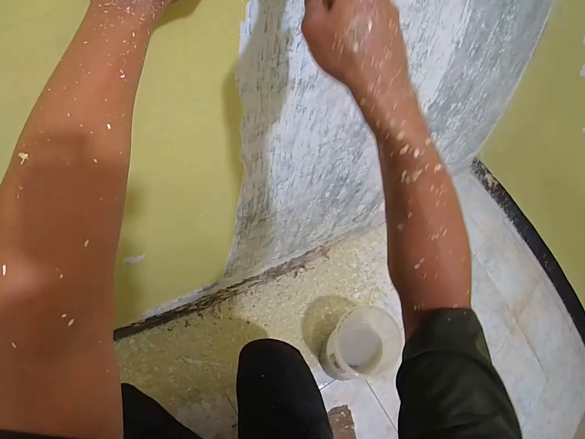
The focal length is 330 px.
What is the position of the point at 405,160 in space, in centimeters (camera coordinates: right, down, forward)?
(8.9, -4.2, 24.5)

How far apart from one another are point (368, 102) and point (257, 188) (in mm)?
390

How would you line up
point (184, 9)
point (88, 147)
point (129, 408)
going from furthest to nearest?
point (129, 408) > point (184, 9) > point (88, 147)

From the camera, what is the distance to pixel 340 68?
22.6cm

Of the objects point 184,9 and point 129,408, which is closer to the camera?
point 184,9

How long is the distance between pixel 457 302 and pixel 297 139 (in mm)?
374

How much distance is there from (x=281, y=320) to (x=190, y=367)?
31.5 centimetres

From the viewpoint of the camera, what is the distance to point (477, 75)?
0.83 m

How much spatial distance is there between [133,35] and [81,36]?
3.7 cm

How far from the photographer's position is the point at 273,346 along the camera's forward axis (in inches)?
28.43

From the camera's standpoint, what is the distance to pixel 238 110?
42.1cm

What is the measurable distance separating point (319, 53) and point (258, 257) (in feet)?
2.25

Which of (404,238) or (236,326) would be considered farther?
(236,326)

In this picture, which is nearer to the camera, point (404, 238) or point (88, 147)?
point (88, 147)

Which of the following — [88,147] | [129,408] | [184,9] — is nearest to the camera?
[88,147]

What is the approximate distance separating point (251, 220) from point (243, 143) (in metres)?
0.23

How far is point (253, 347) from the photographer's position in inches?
28.52

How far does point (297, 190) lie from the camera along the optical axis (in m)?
0.70

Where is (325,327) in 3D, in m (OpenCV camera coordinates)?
(0.116, 0.342, 1.028)

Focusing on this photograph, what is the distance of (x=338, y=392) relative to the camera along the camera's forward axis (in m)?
0.93

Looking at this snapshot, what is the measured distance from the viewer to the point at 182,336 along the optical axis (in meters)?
0.91

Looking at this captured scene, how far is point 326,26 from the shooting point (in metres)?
0.21

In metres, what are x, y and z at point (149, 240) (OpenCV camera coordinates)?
(-0.249, 0.040, 0.548)
